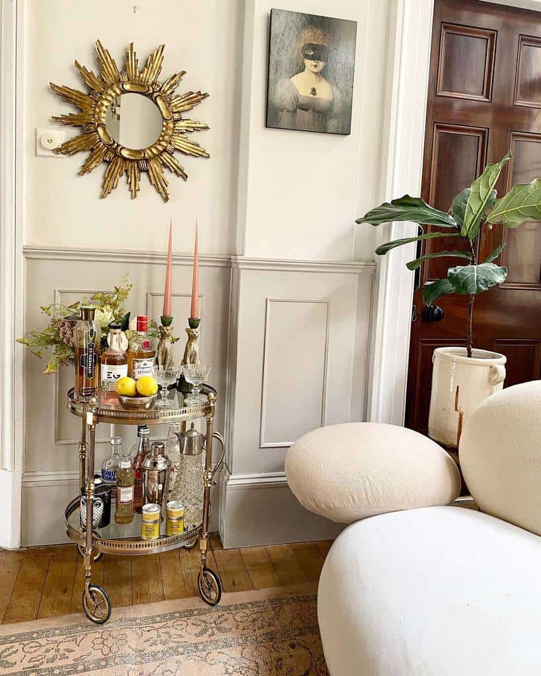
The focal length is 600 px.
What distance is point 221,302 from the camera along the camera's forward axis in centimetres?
231

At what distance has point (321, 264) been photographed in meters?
2.25

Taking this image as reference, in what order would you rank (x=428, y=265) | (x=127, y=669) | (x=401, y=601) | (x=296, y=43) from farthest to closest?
(x=428, y=265)
(x=296, y=43)
(x=127, y=669)
(x=401, y=601)

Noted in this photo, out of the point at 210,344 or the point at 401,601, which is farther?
the point at 210,344

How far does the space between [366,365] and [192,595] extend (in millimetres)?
1076

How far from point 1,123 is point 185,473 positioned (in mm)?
1324

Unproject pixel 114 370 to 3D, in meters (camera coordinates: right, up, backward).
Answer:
(-0.48, -0.10, -1.85)

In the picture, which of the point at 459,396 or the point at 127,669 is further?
the point at 459,396

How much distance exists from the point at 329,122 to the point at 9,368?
1.46 metres

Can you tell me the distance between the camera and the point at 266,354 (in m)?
2.26

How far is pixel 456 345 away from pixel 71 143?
1785 millimetres

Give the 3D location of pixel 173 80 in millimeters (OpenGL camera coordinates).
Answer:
(-346, 919, -2123)

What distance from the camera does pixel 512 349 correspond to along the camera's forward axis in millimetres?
2730

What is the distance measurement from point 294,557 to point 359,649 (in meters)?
1.06

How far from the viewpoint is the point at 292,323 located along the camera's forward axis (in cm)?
228

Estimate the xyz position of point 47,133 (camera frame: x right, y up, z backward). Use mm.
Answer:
(-764, 702, -2039)

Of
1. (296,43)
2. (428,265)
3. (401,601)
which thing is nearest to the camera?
(401,601)

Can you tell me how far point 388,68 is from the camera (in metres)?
2.27

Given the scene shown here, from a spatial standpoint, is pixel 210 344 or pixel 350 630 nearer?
pixel 350 630

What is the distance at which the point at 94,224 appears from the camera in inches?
84.2

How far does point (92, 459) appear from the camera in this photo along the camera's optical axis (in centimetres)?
177

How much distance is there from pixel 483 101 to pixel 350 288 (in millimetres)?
1033

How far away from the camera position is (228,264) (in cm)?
228
